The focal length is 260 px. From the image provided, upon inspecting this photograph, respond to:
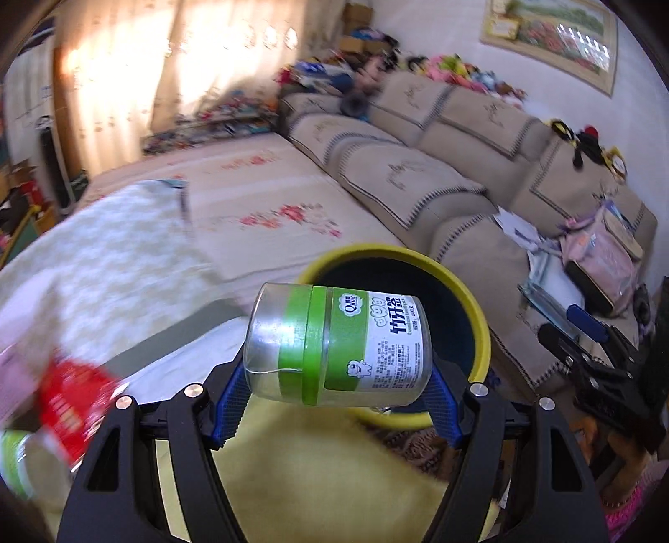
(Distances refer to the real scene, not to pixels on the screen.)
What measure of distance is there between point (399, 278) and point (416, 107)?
1666 mm

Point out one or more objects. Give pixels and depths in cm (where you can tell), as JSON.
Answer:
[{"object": "clear plastic toothpick jar", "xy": [339, 347]}, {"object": "red packet", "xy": [71, 409]}, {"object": "yellow cloth", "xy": [301, 468], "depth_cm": 12.4}]

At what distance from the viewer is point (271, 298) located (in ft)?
0.33

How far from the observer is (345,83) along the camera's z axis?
5.625ft

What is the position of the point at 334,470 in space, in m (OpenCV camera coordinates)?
(0.001, 0.121, 0.125)

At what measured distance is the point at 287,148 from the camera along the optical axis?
182.4 cm

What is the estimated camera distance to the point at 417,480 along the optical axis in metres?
0.13

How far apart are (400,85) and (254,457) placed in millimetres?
2160

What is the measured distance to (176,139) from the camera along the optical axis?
176.5 cm

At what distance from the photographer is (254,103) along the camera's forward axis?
2006 millimetres

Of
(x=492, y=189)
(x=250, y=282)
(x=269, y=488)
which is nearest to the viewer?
(x=269, y=488)

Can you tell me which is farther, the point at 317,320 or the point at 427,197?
the point at 427,197

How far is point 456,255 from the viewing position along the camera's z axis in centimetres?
82.7

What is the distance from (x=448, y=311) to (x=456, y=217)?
724 millimetres

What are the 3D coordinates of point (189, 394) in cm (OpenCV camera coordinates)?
(-4.6, 3.9, 6.7)

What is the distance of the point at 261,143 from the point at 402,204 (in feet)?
4.82

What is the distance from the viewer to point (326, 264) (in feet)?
1.01

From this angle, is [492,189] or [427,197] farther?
[492,189]
